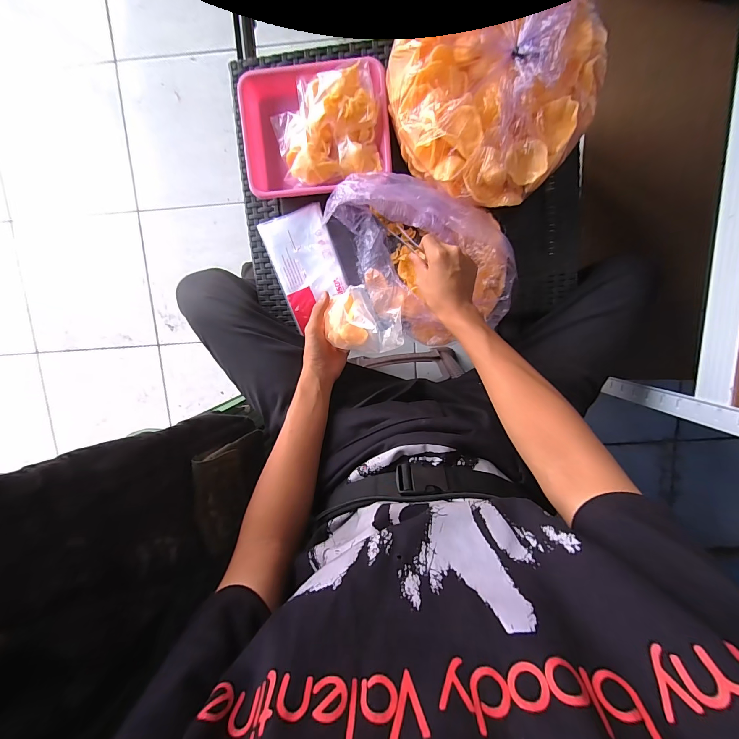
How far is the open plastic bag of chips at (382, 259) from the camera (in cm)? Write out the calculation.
Edges: (327, 224), (498, 225)
True span ~ 26.8 cm
Span in the image = sqrt((498 - 327)**2 + (225 - 224)**2) = 171 px
Focal length ~ 330 px
Distance from the camera = focal length * true span / span in the image = 330 * 26.8 / 171 = 51.7 cm
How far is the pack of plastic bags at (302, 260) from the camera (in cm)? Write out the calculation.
Edges: (261, 222), (303, 332)
True span ~ 19.7 cm
Span in the image = sqrt((303 - 261)**2 + (332 - 222)**2) = 118 px
Distance from the camera = focal length * true span / span in the image = 330 * 19.7 / 118 = 55.1 cm
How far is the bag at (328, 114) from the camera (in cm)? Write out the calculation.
Edges: (317, 74), (342, 180)
True span ~ 16.5 cm
Span in the image = sqrt((342 - 317)**2 + (180 - 74)**2) = 109 px
Distance from the camera = focal length * true span / span in the image = 330 * 16.5 / 109 = 50.0 cm
